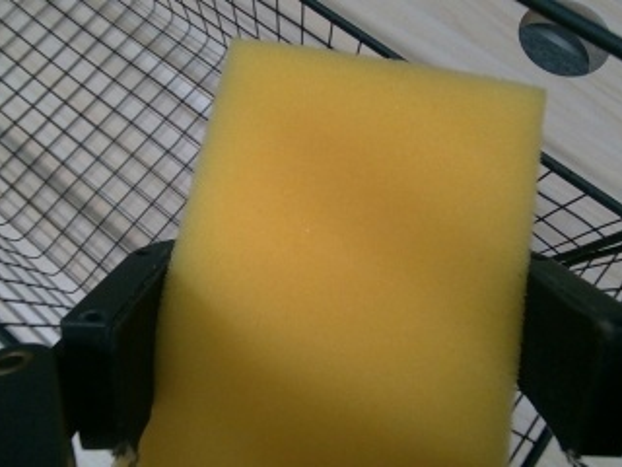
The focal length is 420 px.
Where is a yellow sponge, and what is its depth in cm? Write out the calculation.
Position in the image: (339, 327)
Opposite edges: (176, 250), (521, 292)
Size in pixels = √((521 - 176)² + (292 - 250)²) = 348 px
Real size ≈ 6.5 cm
Distance from the camera = focal length · real size / size in pixels = 420 · 6.5 / 348 = 7.8 cm
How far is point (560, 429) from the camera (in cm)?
7.2
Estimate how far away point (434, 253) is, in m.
0.078
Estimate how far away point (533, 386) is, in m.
0.080
